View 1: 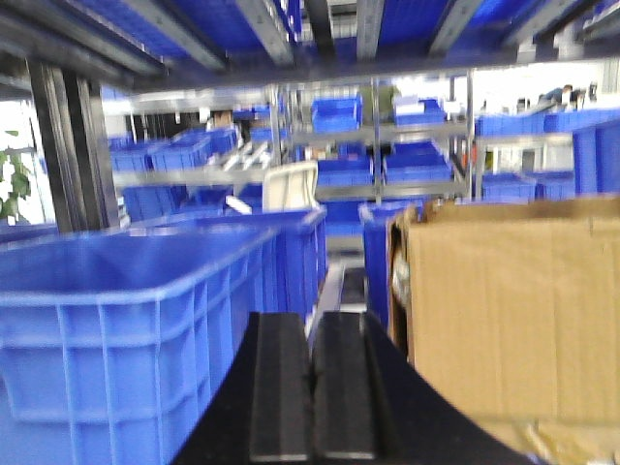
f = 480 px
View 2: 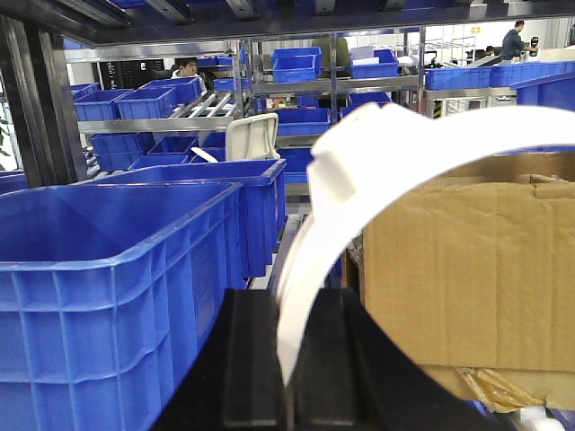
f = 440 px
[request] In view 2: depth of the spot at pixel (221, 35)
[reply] approximately 96.1 centimeters
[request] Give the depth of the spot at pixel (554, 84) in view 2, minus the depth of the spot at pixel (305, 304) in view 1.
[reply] 13.9 centimeters
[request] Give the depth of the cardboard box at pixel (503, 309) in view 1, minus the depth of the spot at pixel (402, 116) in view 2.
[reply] 26.9 centimeters
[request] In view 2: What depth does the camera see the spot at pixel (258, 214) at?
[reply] approximately 69.9 centimeters
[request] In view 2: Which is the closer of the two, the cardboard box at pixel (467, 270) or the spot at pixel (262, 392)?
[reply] the spot at pixel (262, 392)
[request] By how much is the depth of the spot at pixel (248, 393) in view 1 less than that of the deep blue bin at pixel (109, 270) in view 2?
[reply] 18.7 centimeters
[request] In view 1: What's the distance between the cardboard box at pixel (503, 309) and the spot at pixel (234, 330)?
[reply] approximately 23.3 centimeters
